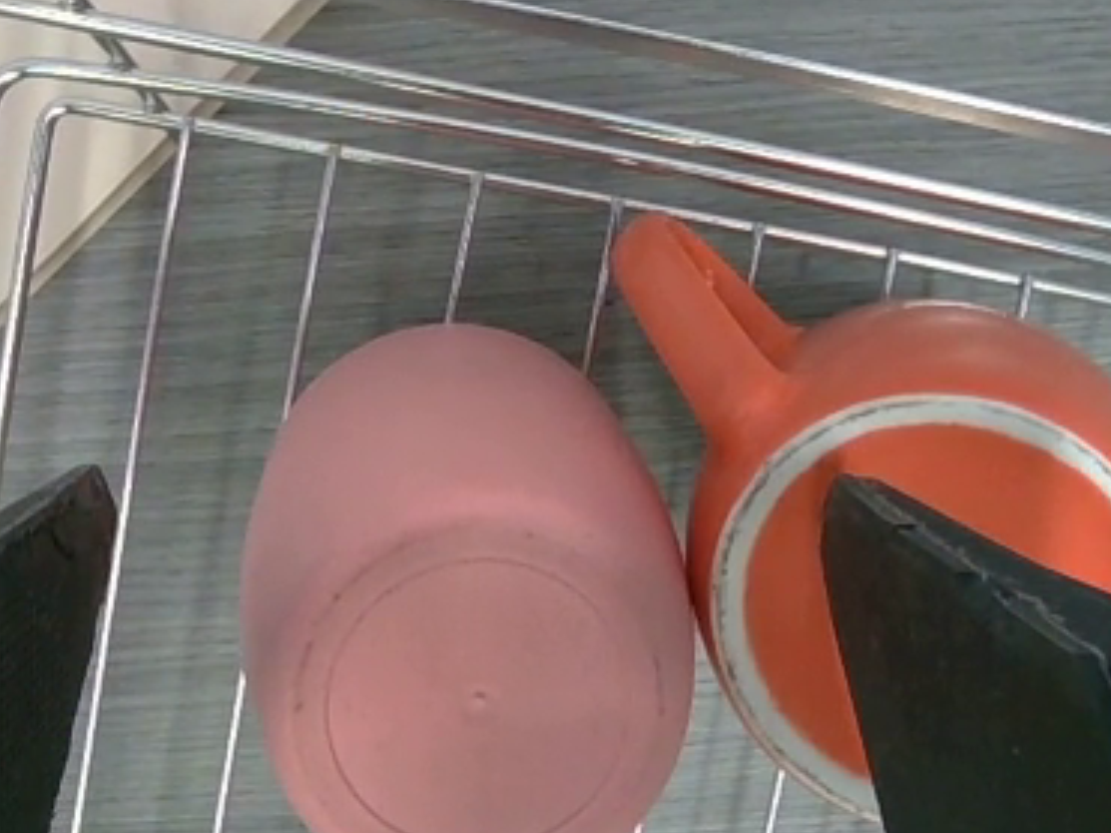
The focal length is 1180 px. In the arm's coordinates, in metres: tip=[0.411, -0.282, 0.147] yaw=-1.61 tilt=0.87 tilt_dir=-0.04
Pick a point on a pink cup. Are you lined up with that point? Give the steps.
Pink cup: at (465, 594)
Where the gripper would land if it went straight down: (479, 504)
Gap right in the image ≈ -0.002 m
Gap up in the image ≈ -0.010 m
Image right, in the arm's axes = (cos(yaw), sin(yaw)) = (cos(-1.61), sin(-1.61)) = (-0.039, -0.999)
Image up, in the arm's axes = (-sin(yaw), cos(yaw)) = (0.999, -0.039)
Move = gap right · image right + gap up · image up = -0.002 · (-0.039, -0.999) + (-0.010) · (0.999, -0.039) = (-0.010, 0.002) m
Target = tip + move = (0.411, -0.282) + (-0.010, 0.002) = (0.401, -0.280) m
Length of the move = √((-0.010)² + 0.002²) = 0.010 m
Lined up (within 0.02 m)? 0.010 < 0.02, so yes
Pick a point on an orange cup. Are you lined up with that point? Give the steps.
Orange cup: at (959, 406)
Where the gripper would land if it went straight down: (479, 504)
Gap right in the image ≈ 0.060 m
Gap up in the image ≈ 0.012 m
Image right, in the arm's axes = (cos(yaw), sin(yaw)) = (cos(-1.61), sin(-1.61)) = (-0.039, -0.999)
Image up, in the arm's axes = (-sin(yaw), cos(yaw)) = (0.999, -0.039)
Move = gap right · image right + gap up · image up = 0.060 · (-0.039, -0.999) + 0.012 · (0.999, -0.039) = (0.010, -0.060) m
Target = tip + move = (0.411, -0.282) + (0.010, -0.060) = (0.421, -0.342) m
Length of the move = √(0.010² + (-0.060)²) = 0.061 m
Lined up (within 0.02 m)? 0.061 ≥ 0.02, so no
